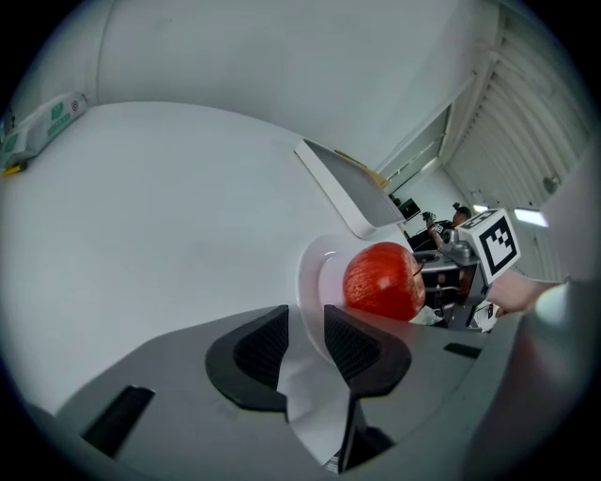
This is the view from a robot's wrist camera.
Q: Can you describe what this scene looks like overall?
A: A wide-angle camera looks over a white tabletop with a red apple by a white plate and a shallow tray with a white rim nearby. A white and green package lies at the left, and black gripper fingers are in the foreground. Further back, at the right, there is a person and a ribbed white wall or ceiling.
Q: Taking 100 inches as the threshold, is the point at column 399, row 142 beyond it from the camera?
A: No.
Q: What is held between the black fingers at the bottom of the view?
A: Nothing, they look empty.
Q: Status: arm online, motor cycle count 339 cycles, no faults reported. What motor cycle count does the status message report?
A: The status message reports a motor cycle count of 339 cycles.
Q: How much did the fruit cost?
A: Can't tell from the photo.
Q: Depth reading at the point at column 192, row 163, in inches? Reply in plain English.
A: The point at column 192, row 163 sits about 5.2 inches away.
